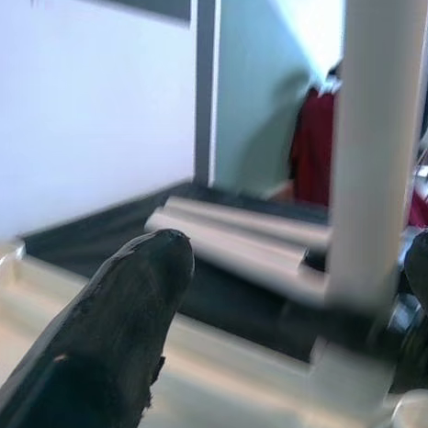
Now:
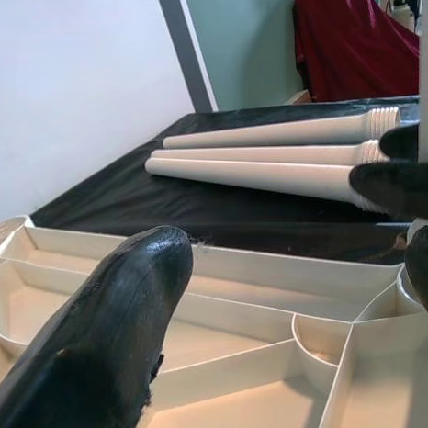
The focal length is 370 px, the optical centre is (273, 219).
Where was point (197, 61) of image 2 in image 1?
[210, 135]
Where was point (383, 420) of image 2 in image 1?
out of view
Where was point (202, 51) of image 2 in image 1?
[217, 128]
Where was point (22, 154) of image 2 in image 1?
[32, 178]
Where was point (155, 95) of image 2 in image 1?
[166, 154]
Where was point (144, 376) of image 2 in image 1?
on the gripper
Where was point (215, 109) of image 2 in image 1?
[213, 181]
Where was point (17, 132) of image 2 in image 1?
[36, 157]
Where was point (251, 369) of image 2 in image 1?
out of view
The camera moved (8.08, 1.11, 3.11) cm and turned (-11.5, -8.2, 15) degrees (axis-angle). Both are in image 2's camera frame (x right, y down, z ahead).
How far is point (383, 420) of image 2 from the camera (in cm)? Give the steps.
Match in image 1: out of view, so can't triangulate
Depth by eye ≈ 19.6 cm
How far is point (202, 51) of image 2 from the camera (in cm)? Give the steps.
Match in image 1: (217, 128)
Lens distortion: small
With the camera's turn undone = (217, 128) rotated by (11.5, 8.2, -15) degrees = (235, 59)
Disparity in x = 235 − 202 = 33 px
Pixels from centre = 235 − 273 = -38 px
Depth = (focal length × move right − pixels from centre × move ahead) / disparity = (370 × 8.08 − (-38) × 3.11) / 33 = (2989.6 − (-118.18)) / 33 = 3107.78 / 33 = 94.2 cm
